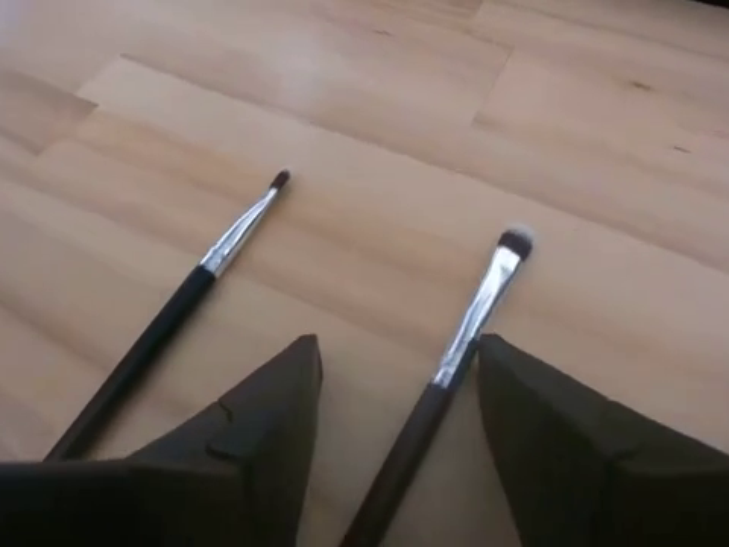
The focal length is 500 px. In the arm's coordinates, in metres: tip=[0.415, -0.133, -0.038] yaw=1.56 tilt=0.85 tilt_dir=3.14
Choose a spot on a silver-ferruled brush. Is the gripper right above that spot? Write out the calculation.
Silver-ferruled brush: pixel (457, 354)
Going straight down, the gripper lands at: (402, 360)
Error right in the picture: about 0.007 m
Error up in the picture: about -0.008 m
Picture right, in the arm's axes = (cos(yaw), sin(yaw)) = (cos(1.56), sin(1.56)) = (0.011, 1.000)
Picture up, in the arm's axes = (-sin(yaw), cos(yaw)) = (-1.000, 0.011)
Move = error right * picture right + error up * picture up = 0.007 * (0.011, 1.000) + (-0.008) * (-1.000, 0.011) = (0.008, 0.007) m
New position = tip + move = (0.415, -0.133) + (0.008, 0.007) = (0.423, -0.126) m
Distance to move = sqrt(0.008^2 + 0.007^2) = 0.011 m
Lined up (within 0.02 m)? 0.011 < 0.02, so yes
